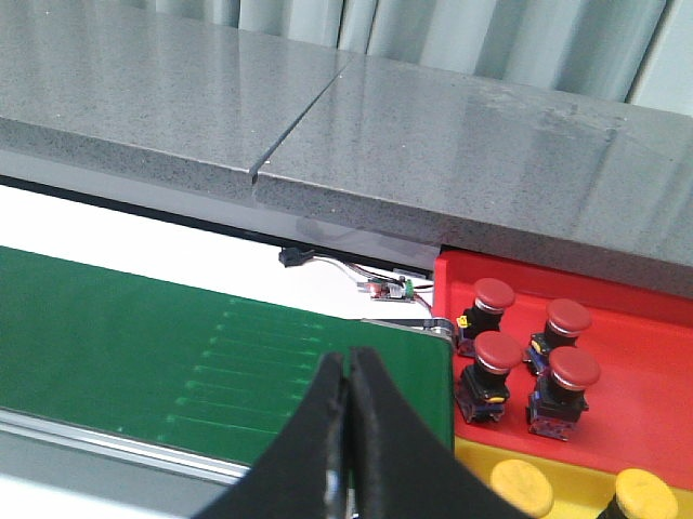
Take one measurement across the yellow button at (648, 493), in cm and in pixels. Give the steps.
Actual span ≈ 3.6 cm
Edges: (616, 493), (672, 493)
Span in the image = 672 - 616 = 56 px
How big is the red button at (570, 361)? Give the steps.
Actual span ≈ 3.6 cm
Edges: (563, 346), (584, 387)
Span in the image = sqrt((584 - 563)^2 + (387 - 346)^2) = 46 px
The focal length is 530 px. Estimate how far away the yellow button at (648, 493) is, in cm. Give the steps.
Depth = focal length * actual span / span in the image = 530 * 3.6 / 56 = 34.1 cm
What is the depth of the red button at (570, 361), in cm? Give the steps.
Depth = focal length * actual span / span in the image = 530 * 3.6 / 46 = 41.5 cm
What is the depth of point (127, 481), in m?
0.38
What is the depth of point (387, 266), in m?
0.63
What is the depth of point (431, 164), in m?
0.66
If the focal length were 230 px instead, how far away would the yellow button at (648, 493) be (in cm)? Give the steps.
Depth = focal length * actual span / span in the image = 230 * 3.6 / 56 = 14.8 cm
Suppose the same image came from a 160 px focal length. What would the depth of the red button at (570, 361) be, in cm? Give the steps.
Depth = focal length * actual span / span in the image = 160 * 3.6 / 46 = 12.5 cm
